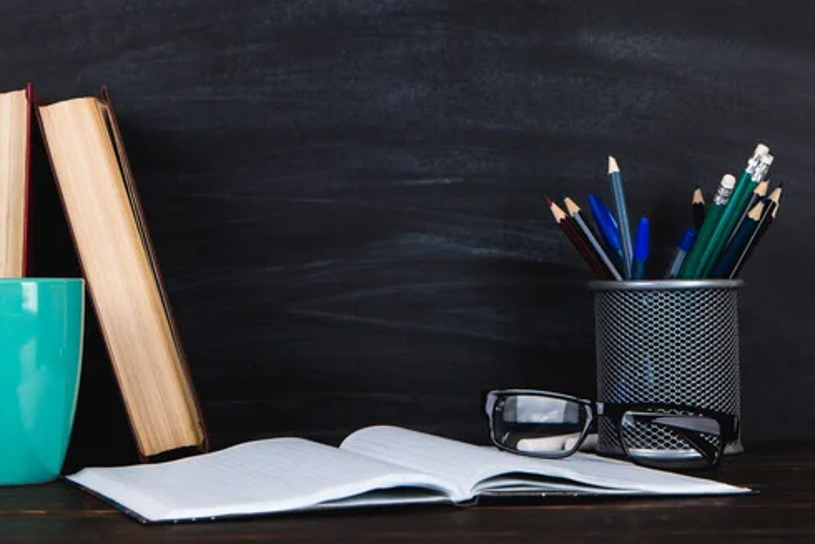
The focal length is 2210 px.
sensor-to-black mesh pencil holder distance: 1.28 m
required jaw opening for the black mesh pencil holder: 0.08 m
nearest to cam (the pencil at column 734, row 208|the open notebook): the open notebook
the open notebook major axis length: 0.33 m
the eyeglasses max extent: 0.14 m
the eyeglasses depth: 1.24 m
